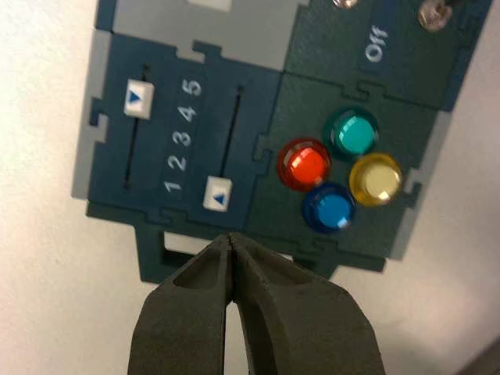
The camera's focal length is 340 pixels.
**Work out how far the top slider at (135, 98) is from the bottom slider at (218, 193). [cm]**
7

